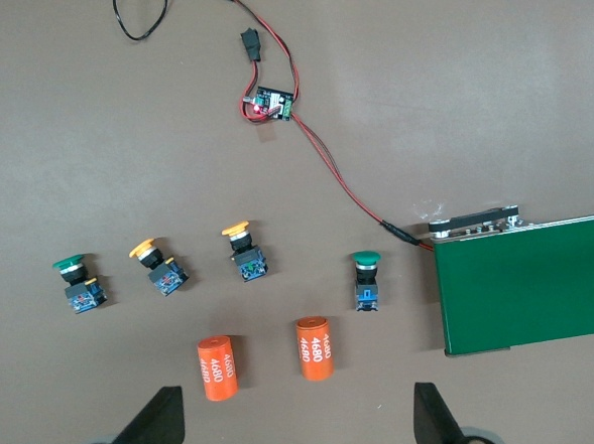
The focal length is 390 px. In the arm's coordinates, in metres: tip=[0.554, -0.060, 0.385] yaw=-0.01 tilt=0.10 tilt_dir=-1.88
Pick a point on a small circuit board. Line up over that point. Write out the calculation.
Small circuit board: at (269, 100)
Spot straight below the gripper: (326, 239)
Gap right in the picture ≈ -0.071 m
Gap up in the picture ≈ 0.187 m
Picture right, in the arm's axes = (cos(yaw), sin(yaw)) = (cos(-0.01), sin(-0.01)) = (1.000, -0.010)
Picture up, in the arm's axes = (-sin(yaw), cos(yaw)) = (0.010, 1.000)
Move = gap right · picture right + gap up · picture up = -0.071 · (1.000, -0.010) + 0.187 · (0.010, 1.000) = (-0.069, 0.188) m
Goal = tip + move = (0.554, -0.060) + (-0.069, 0.188) = (0.485, 0.128) m
Distance to move = √((-0.069)² + 0.188²) = 0.200 m
Already lined up (within 0.02 m)? 0.200 ≥ 0.02, so no
